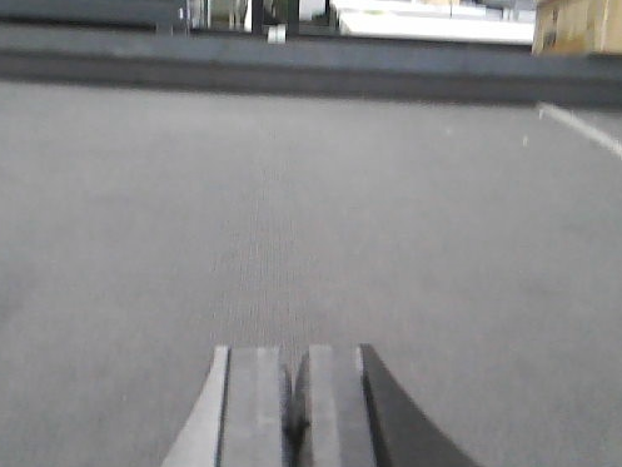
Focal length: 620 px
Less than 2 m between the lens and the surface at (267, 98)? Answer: yes
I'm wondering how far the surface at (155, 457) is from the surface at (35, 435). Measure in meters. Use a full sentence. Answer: Taking depth into account, the surface at (35, 435) and the surface at (155, 457) are 0.061 m apart.
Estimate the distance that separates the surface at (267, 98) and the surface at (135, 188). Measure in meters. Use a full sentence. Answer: Between the surface at (267, 98) and the surface at (135, 188), the distance is 0.399 m.
